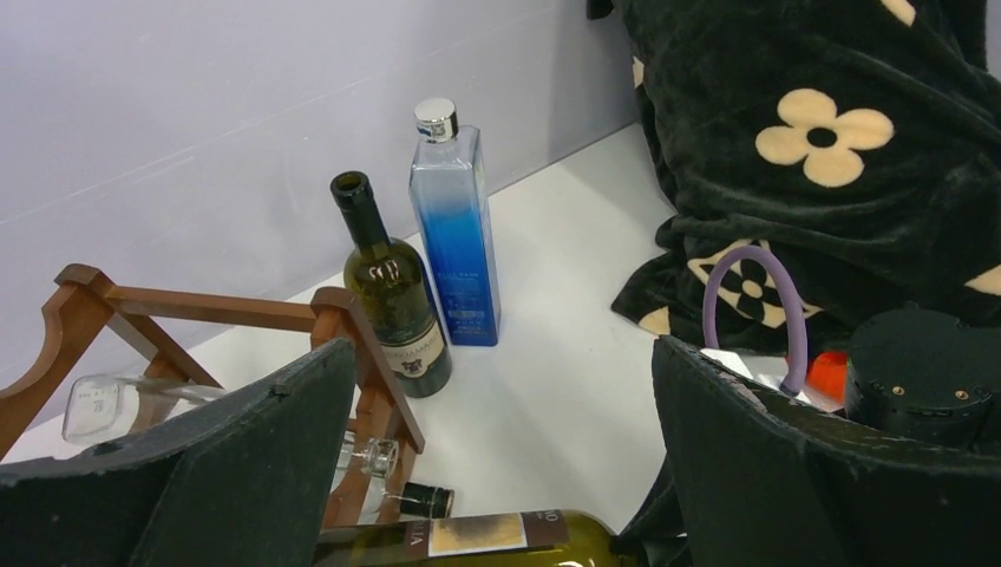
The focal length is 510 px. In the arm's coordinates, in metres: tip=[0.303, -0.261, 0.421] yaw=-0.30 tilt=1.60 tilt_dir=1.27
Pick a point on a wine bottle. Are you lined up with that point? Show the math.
Wine bottle: at (550, 538)
Where the gripper would land, going straight down: (528, 545)
Gap right in the image ~ 0.014 m
Gap up in the image ~ 0.004 m
Image right, in the arm's axes = (cos(yaw), sin(yaw)) = (cos(-0.30), sin(-0.30)) = (0.955, -0.296)
Image up, in the arm's axes = (-sin(yaw), cos(yaw)) = (0.296, 0.955)
Move = gap right * image right + gap up * image up = 0.014 * (0.955, -0.296) + 0.004 * (0.296, 0.955) = (0.015, 0.000) m
New position = tip + move = (0.303, -0.261) + (0.015, 0.000) = (0.318, -0.261) m
Length of the move = sqrt(0.015**2 + 0.000**2) = 0.015 m
Lined up (within 0.02 m)? 0.015 < 0.02, so yes
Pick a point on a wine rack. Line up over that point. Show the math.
Wine rack: at (92, 304)
Where the gripper would land, going straight down: (528, 545)
Gap right in the image ~ -0.323 m
Gap up in the image ~ 0.158 m
Image right, in the arm's axes = (cos(yaw), sin(yaw)) = (cos(-0.30), sin(-0.30)) = (0.955, -0.296)
Image up, in the arm's axes = (-sin(yaw), cos(yaw)) = (0.296, 0.955)
Move = gap right * image right + gap up * image up = -0.323 * (0.955, -0.296) + 0.158 * (0.296, 0.955) = (-0.262, 0.246) m
New position = tip + move = (0.303, -0.261) + (-0.262, 0.246) = (0.041, -0.015) m
Length of the move = sqrt((-0.262)**2 + 0.246**2) = 0.359 m
Lined up to begin with (within 0.02 m)? 0.359 >= 0.02, so no
